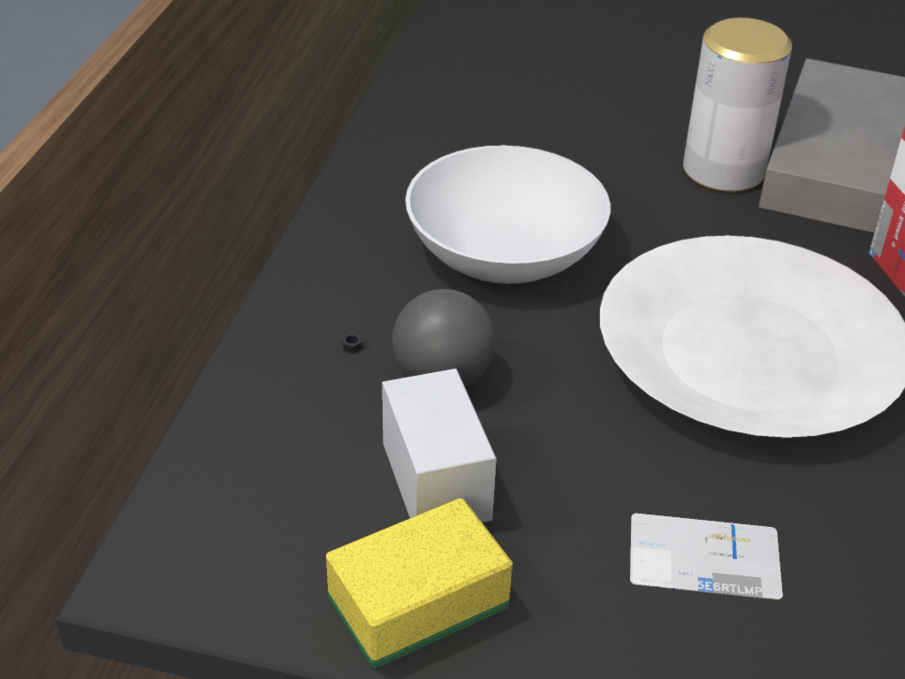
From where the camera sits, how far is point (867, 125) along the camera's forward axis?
107.7 cm

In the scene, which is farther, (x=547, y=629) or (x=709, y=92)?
(x=709, y=92)

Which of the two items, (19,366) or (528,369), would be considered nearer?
(19,366)

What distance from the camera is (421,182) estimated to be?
0.99m

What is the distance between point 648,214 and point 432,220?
17.2 centimetres

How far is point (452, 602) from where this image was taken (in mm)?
716

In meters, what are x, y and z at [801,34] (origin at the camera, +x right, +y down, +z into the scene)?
(0.330, -0.289, 1.271)

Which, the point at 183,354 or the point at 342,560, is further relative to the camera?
the point at 183,354

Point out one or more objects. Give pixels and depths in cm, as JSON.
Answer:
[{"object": "can", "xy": [736, 103], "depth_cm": 101.0}, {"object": "box", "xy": [437, 444], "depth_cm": 76.9}]

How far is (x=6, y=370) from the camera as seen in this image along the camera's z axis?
82.8 cm

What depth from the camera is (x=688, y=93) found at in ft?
3.88

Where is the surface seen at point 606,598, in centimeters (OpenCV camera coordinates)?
(8.7, 14.6, 75.6)

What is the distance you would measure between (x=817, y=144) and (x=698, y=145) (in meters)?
0.10

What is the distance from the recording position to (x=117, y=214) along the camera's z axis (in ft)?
3.10

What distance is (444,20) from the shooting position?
1274 millimetres

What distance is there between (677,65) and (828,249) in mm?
287

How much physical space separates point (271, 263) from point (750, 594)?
1.392ft

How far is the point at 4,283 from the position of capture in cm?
80.8
